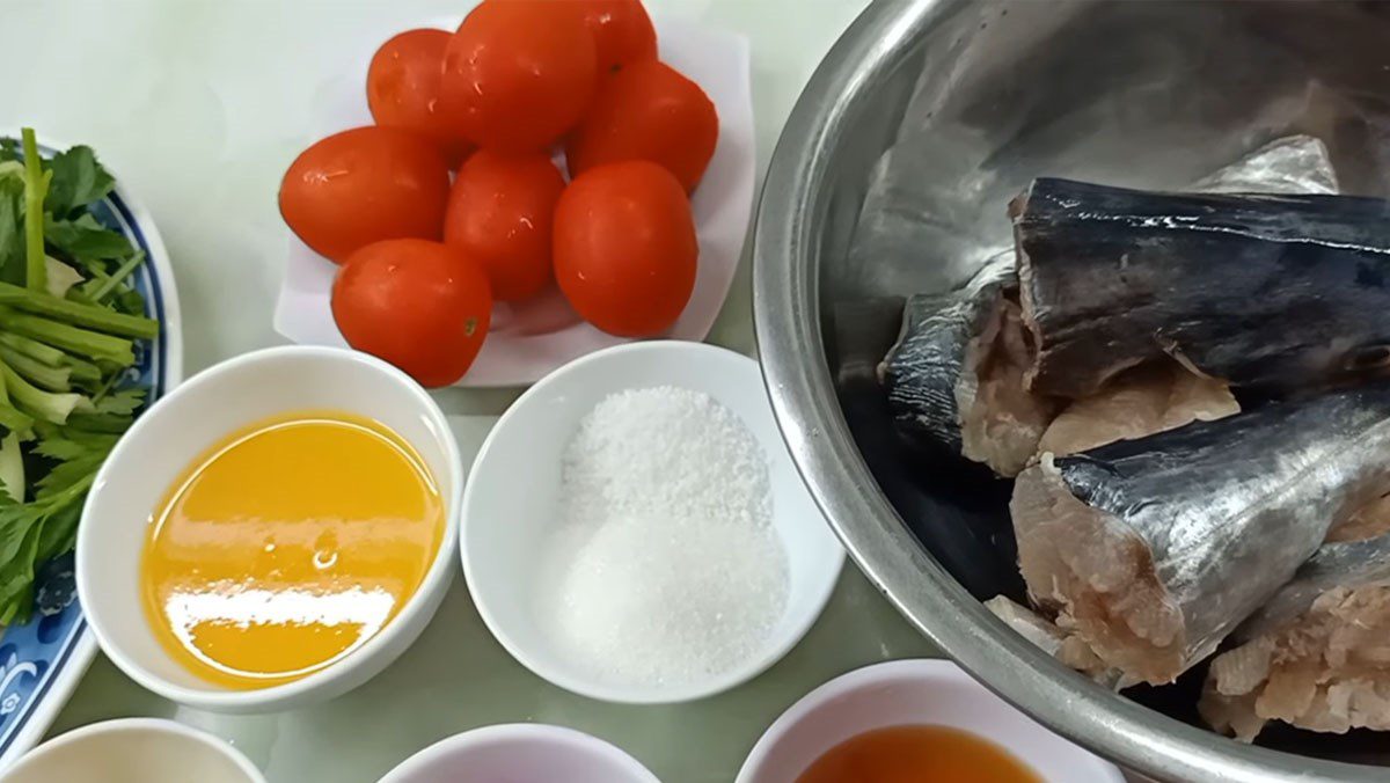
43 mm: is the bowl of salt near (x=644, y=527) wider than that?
yes
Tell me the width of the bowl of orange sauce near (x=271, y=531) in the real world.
around 100 mm
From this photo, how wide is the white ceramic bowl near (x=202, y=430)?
around 98 mm
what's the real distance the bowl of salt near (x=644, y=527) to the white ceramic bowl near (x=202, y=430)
around 113 mm
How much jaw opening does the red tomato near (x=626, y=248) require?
around 35 mm
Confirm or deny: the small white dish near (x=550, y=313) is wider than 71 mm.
yes
